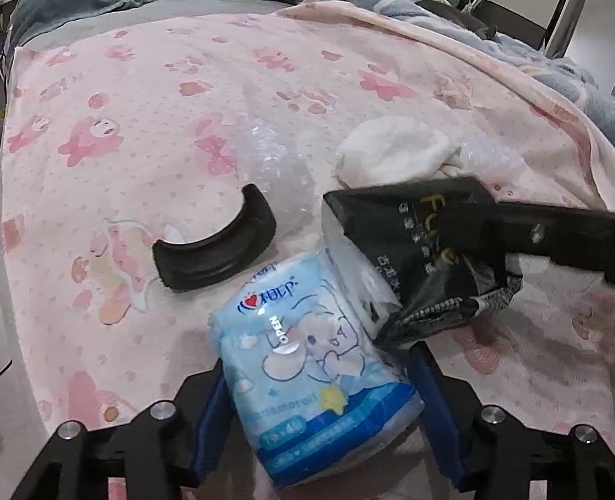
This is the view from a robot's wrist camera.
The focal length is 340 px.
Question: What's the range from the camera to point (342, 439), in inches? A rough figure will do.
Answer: 3

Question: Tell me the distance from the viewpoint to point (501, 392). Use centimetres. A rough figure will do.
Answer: 12

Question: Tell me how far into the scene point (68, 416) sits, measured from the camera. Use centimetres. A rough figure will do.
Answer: 9

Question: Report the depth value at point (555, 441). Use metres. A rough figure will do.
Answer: 0.06

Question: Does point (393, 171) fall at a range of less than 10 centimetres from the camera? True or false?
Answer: False.

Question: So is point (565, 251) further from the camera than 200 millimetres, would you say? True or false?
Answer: False.

